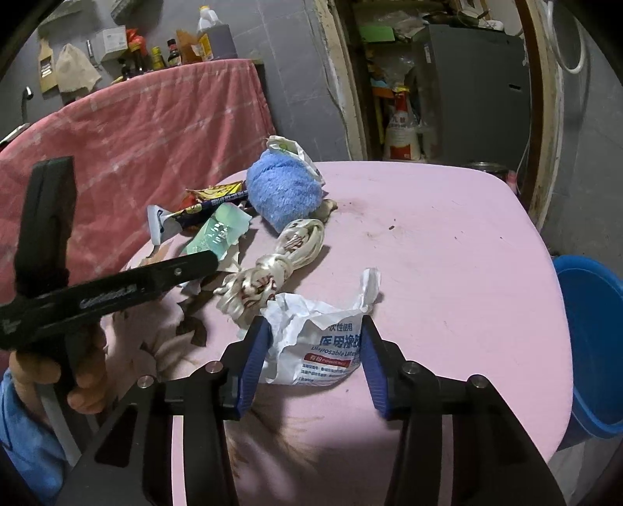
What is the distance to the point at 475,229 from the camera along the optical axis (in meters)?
0.164

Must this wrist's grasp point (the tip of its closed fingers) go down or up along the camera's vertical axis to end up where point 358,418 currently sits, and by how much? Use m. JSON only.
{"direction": "down", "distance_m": 0.035}

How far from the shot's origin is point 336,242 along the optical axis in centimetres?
19.2

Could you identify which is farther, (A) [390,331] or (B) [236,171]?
(B) [236,171]

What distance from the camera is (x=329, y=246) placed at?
0.623ft

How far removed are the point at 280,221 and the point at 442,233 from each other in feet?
0.433

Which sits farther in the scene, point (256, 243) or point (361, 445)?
point (256, 243)

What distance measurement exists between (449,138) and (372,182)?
0.916 meters

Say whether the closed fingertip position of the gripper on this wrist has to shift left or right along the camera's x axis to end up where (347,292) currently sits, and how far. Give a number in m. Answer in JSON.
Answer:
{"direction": "right", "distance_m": 0.023}

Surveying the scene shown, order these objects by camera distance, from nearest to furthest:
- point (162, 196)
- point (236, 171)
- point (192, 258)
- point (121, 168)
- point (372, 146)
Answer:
point (192, 258), point (121, 168), point (162, 196), point (236, 171), point (372, 146)

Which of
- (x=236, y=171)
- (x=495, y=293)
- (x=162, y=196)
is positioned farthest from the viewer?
(x=236, y=171)

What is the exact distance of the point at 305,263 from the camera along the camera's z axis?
170mm

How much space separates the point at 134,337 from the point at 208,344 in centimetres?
8.2

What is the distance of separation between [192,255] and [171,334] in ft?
0.202

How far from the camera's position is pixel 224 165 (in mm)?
465

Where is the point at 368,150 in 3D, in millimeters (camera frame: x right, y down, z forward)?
(214, -391, 777)

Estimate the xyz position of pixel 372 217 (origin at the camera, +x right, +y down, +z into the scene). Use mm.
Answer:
(57, -38, 208)

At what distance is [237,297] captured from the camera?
12.8 cm

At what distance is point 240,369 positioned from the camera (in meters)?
0.074

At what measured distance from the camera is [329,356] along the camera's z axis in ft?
0.339

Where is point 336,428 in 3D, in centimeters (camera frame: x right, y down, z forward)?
(1.2, 7.6, 8.8)

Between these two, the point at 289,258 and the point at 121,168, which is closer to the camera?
the point at 289,258

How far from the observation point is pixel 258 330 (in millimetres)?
101

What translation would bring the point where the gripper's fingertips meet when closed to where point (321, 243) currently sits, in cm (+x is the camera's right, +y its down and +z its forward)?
(0.8, -4.8, 4.7)

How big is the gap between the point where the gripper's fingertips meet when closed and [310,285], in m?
0.037

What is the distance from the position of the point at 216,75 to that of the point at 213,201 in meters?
0.407

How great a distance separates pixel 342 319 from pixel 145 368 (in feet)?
0.483
